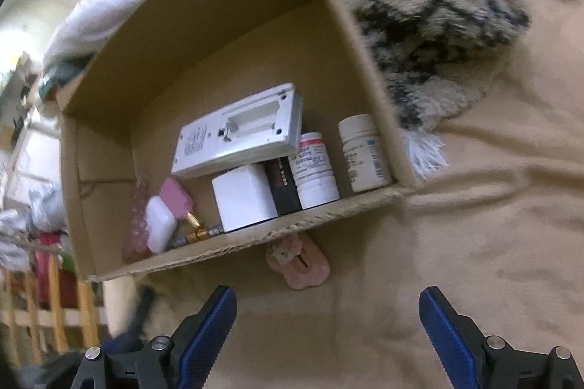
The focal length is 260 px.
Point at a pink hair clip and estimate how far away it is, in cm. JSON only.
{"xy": [300, 263], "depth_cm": 17.5}
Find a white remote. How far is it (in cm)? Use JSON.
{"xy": [238, 136], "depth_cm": 16.1}
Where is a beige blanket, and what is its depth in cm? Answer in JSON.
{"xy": [480, 265], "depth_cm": 13.7}
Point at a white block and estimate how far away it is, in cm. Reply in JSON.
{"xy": [245, 197], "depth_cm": 17.6}
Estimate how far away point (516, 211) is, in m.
0.132
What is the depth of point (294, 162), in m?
0.164
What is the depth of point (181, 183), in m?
0.222
